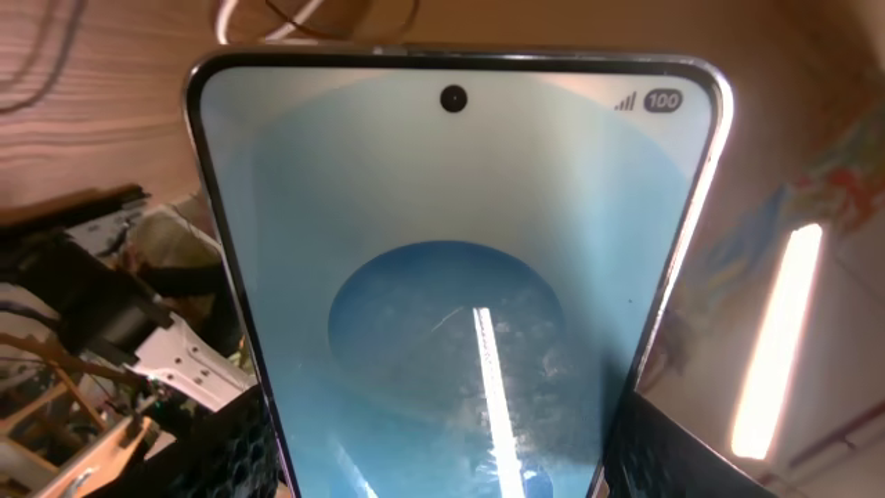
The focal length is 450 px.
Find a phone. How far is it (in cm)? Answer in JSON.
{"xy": [457, 191], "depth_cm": 6.6}
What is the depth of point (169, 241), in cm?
211.8
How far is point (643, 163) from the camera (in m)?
0.064
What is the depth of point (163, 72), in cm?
46.5
